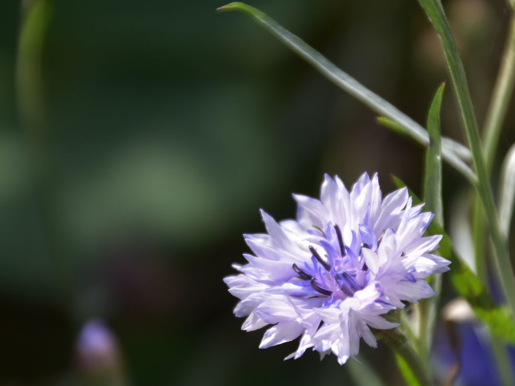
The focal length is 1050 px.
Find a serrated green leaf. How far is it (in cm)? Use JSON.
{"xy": [474, 288], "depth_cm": 20.8}
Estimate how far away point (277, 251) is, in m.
0.200
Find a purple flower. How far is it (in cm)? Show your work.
Pixel: (336, 269)
Endpoints: (236, 315), (432, 216)
Apparent size = √((432 - 236)² + (315 - 216)²) = 220 px
Real size ≈ 4.1 cm
Distance from the camera = focal length · real size / apparent size = 1050 · 4.1 / 220 = 19.6 cm
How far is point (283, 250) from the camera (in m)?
0.201
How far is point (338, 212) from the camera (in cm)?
20.2
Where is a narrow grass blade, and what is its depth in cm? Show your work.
Pixel: (435, 209)
Endpoints: (425, 357), (441, 85)
Apparent size = √((441 - 425)² + (357 - 85)²) = 272 px
Real size ≈ 5.3 cm
Distance from the camera = focal length · real size / apparent size = 1050 · 5.3 / 272 = 20.5 cm
